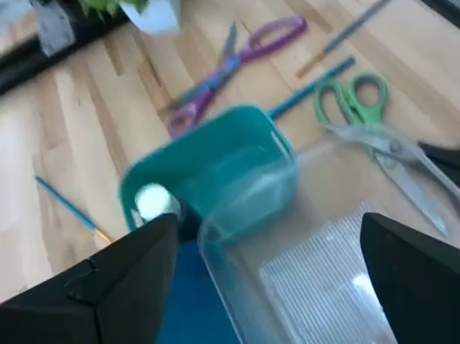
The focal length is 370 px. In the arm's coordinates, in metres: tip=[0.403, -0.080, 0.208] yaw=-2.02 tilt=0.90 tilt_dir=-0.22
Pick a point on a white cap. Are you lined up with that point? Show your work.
White cap: at (156, 204)
Going straight down, the gripper lands at: (326, 315)
Offset right in the image ≈ -0.107 m
Offset up in the image ≈ 0.068 m
Image right, in the arm's axes = (cos(yaw), sin(yaw)) = (cos(-2.02), sin(-2.02)) = (-0.434, -0.901)
Image up, in the arm's axes = (-sin(yaw), cos(yaw)) = (0.901, -0.434)
Move = offset right * image right + offset up * image up = -0.107 * (-0.434, -0.901) + 0.068 * (0.901, -0.434) = (0.108, 0.067) m
Goal = tip + move = (0.403, -0.080) + (0.108, 0.067) = (0.511, -0.013) m
Distance to move = sqrt(0.108^2 + 0.067^2) = 0.127 m
Lined up (within 0.02 m)? 0.127 >= 0.02, so no
